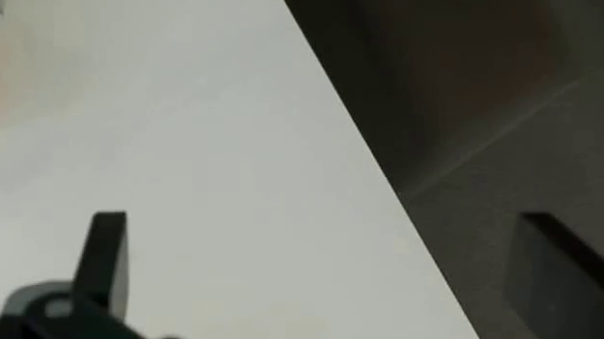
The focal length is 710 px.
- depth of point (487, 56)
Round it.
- 1.41m.
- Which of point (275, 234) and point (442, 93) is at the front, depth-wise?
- Point (275, 234).
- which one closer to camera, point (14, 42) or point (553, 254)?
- Point (553, 254).
